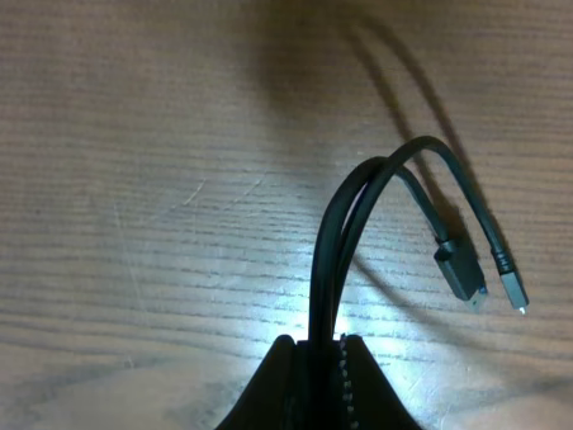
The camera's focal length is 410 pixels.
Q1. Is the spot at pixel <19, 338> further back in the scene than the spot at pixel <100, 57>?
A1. Yes

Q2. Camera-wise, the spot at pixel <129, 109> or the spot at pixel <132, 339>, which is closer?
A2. The spot at pixel <129, 109>

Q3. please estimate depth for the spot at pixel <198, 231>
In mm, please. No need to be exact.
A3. About 179 mm

